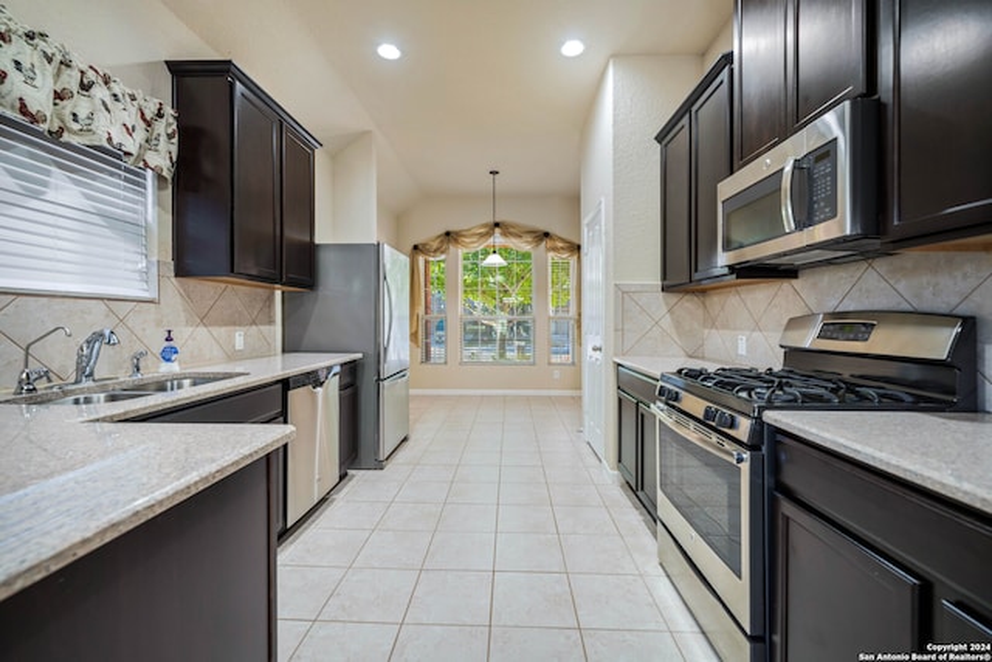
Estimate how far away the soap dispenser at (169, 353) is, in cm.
218.0
